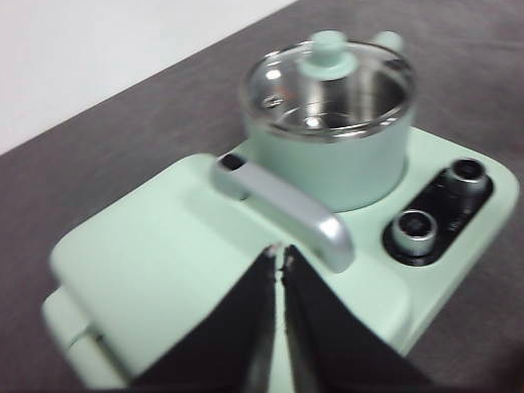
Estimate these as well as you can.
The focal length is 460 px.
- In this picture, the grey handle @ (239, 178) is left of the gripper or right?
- Left
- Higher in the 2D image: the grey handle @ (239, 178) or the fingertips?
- The grey handle @ (239, 178)
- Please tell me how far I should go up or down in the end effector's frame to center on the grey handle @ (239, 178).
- Down: 7.9cm
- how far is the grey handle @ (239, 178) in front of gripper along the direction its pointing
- 23.3cm
